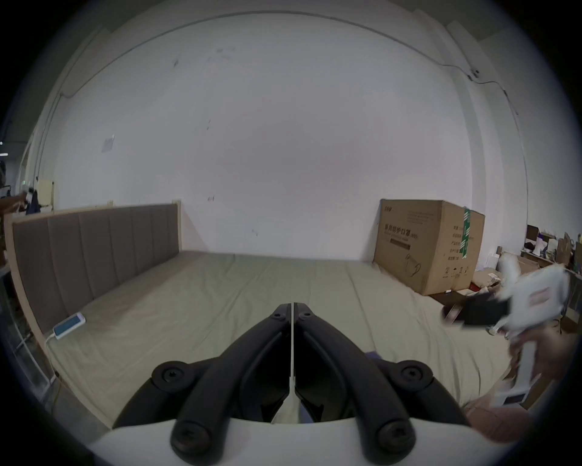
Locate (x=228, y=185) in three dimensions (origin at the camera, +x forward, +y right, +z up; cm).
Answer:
(112.9, -44.2, 33.6)

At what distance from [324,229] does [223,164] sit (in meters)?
0.86

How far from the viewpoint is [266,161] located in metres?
1.12

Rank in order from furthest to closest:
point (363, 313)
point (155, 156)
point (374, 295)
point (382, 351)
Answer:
1. point (155, 156)
2. point (374, 295)
3. point (363, 313)
4. point (382, 351)

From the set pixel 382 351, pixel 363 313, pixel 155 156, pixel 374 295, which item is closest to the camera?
pixel 382 351

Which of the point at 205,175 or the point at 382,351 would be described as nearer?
the point at 382,351

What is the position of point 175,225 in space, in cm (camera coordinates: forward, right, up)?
(104.7, -82.3, 5.6)

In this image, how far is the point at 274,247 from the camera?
122.3cm

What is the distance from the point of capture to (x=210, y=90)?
3.205 feet

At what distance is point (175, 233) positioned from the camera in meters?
1.05

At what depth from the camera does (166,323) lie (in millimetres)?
400

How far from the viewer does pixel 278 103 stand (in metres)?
1.04

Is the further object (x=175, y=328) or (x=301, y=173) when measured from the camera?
(x=301, y=173)

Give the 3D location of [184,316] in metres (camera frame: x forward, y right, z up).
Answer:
(0.457, -0.350, -0.273)

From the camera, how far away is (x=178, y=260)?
0.94 metres

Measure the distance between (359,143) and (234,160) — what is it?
93.3cm

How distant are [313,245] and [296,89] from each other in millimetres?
1219

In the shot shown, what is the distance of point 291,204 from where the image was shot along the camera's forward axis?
3.870ft

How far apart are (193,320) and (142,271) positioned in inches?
21.55

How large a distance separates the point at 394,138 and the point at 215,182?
1459mm

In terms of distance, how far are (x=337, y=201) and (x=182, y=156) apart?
4.020ft

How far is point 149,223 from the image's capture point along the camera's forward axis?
0.76 metres
